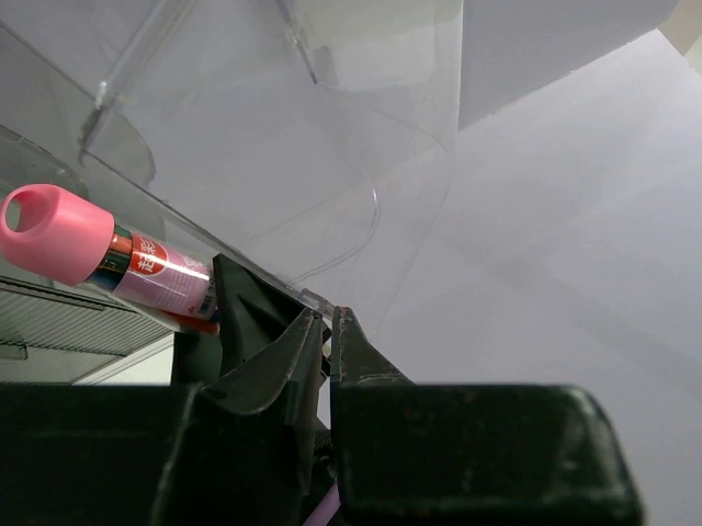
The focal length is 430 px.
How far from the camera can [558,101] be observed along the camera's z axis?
2.534 ft

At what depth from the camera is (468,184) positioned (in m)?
0.770

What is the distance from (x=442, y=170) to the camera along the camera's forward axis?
78.6cm

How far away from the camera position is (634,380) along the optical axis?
642 mm

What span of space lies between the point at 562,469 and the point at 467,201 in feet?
2.541

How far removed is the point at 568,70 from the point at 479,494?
93.5 centimetres

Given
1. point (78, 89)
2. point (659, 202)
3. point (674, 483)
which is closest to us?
point (78, 89)

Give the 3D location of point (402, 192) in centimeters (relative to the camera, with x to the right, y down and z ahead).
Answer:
(10.9, -13.8, 79.4)

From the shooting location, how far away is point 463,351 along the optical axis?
0.710 m

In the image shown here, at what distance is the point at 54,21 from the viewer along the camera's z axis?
26.7 cm

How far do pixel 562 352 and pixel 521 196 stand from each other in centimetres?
26.9

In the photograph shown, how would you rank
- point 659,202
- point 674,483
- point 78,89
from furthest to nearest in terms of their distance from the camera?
point 659,202
point 674,483
point 78,89

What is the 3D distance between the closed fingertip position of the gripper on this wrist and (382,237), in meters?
0.641

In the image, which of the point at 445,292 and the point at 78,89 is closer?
the point at 78,89

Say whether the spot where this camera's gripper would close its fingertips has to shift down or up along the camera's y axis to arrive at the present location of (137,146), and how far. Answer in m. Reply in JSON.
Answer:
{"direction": "up", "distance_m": 0.118}

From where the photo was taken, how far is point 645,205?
700mm

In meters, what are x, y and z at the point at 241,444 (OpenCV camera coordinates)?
(-0.012, 0.020, 0.049)

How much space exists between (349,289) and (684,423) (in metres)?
0.539

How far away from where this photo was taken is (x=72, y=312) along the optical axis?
0.810ft

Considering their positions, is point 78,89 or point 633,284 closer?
point 78,89

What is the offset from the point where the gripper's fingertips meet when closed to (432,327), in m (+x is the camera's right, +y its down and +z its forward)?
(0.158, 0.085, 0.580)

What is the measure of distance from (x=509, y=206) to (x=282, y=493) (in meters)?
0.753

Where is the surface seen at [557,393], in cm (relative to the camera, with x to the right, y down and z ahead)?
(1.7, 1.0, 3.4)

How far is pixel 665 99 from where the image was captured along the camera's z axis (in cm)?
73.5

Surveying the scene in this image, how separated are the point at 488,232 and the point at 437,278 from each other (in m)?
0.120

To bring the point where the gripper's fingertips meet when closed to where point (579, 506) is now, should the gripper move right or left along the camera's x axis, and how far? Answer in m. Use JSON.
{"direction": "right", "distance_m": 0.021}
